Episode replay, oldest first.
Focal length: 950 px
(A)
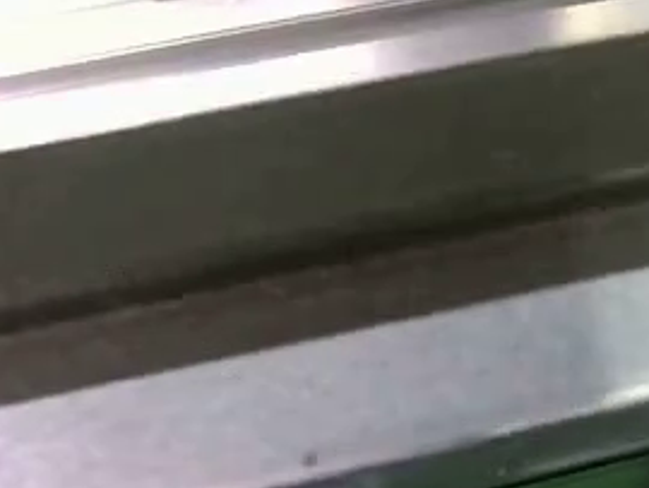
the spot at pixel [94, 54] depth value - 25.8 cm
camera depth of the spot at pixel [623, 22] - 24.7 cm
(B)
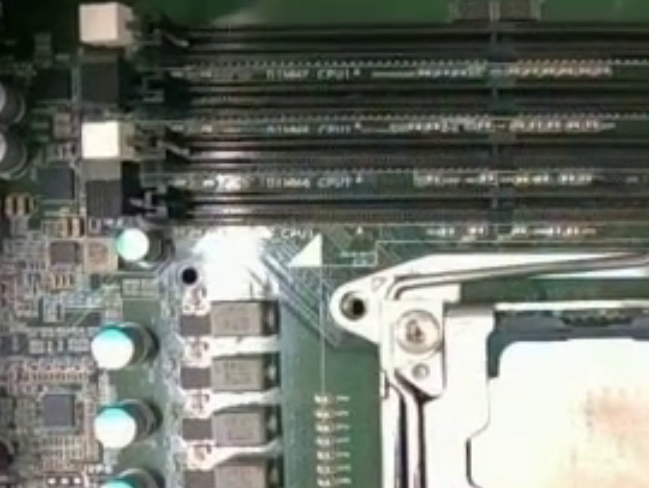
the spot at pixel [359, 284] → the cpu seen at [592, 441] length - 5.5 cm
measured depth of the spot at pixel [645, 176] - 18.1 cm
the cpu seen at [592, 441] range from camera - 17.3 cm
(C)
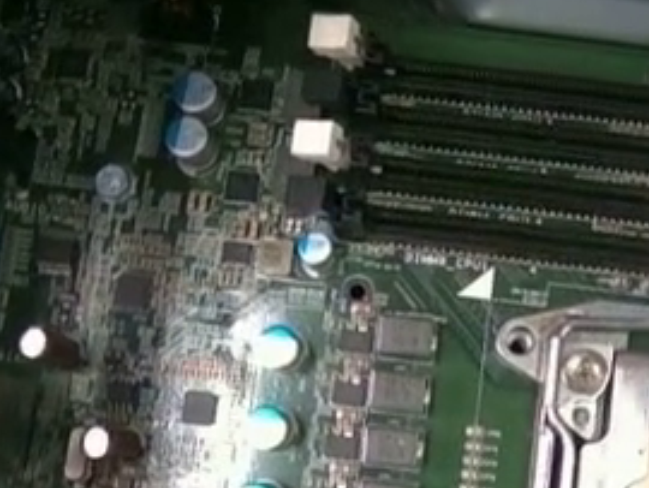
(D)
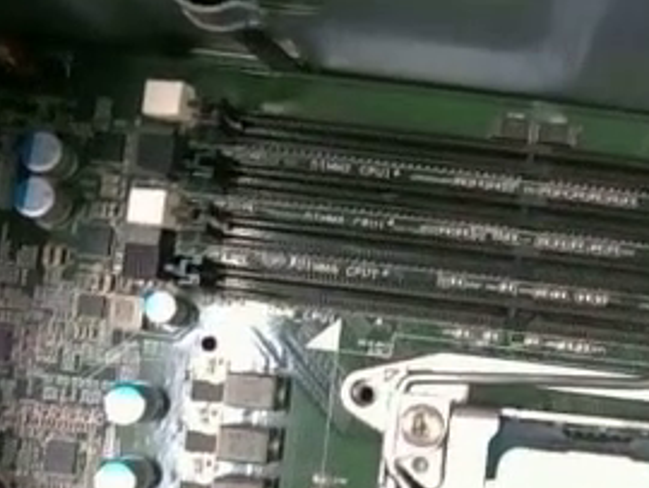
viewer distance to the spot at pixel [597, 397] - 18.3 cm
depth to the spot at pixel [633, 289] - 18.6 cm
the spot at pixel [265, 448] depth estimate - 18.8 cm
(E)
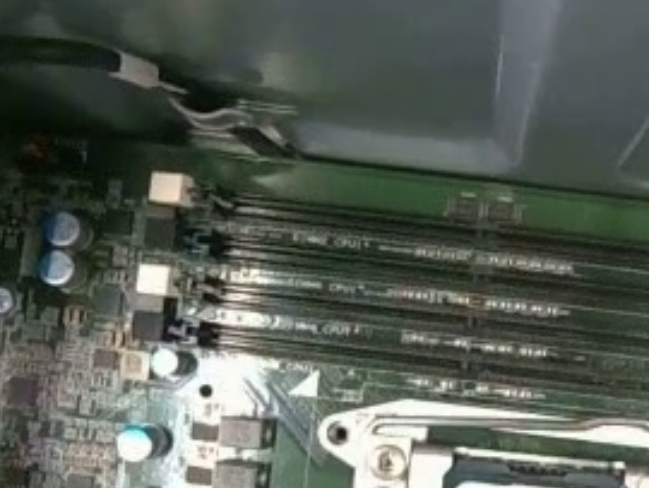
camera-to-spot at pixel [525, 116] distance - 18.1 cm
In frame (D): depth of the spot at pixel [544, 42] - 17.6 cm
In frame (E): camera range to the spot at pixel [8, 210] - 24.6 cm
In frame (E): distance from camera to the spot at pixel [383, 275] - 22.8 cm
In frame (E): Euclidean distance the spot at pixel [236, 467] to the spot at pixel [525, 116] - 10.4 cm
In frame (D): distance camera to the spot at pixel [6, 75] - 21.5 cm
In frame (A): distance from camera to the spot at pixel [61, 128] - 25.1 cm
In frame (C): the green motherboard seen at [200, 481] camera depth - 18.5 cm
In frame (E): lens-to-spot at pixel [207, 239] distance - 22.6 cm
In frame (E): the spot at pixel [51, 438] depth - 23.6 cm
